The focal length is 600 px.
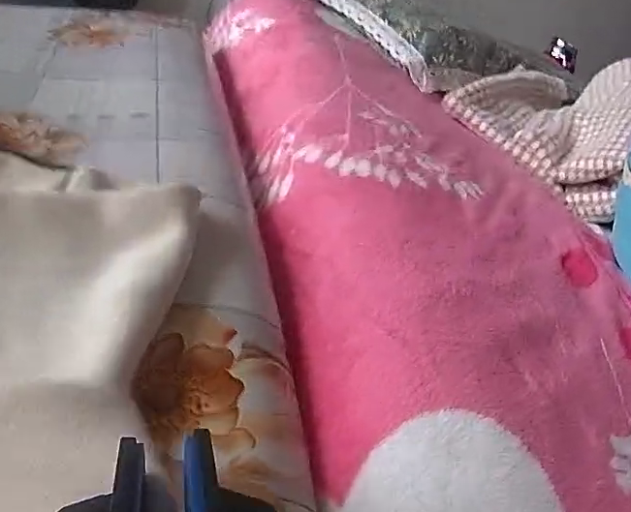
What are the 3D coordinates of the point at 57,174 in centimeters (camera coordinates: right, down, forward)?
(-14.1, -4.7, 30.6)

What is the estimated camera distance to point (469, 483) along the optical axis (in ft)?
0.69

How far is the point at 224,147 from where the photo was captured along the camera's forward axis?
0.42 metres

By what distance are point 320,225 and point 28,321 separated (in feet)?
0.61

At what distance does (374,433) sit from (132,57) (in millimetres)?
437

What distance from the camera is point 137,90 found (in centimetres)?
45.9

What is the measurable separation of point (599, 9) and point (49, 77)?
94.91 inches

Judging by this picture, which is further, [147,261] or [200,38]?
[200,38]

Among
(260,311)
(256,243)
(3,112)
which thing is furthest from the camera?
(3,112)

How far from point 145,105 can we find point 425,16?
0.44 metres

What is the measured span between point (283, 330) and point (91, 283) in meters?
0.10

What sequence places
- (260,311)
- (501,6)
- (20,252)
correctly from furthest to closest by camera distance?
1. (501,6)
2. (260,311)
3. (20,252)

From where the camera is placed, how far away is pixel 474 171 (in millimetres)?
507

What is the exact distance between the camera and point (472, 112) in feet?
2.01

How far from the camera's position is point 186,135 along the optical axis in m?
0.41

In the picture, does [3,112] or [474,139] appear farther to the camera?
[474,139]

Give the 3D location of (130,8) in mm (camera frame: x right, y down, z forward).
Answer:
(-543, -801, 1712)

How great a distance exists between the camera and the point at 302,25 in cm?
65.8

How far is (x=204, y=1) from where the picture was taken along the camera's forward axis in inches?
75.04

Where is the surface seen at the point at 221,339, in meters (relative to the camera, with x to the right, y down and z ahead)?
(-0.040, 0.036, 0.251)

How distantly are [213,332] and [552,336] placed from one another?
7.86 inches

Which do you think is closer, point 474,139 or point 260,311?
point 260,311

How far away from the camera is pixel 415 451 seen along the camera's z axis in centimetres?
22.3
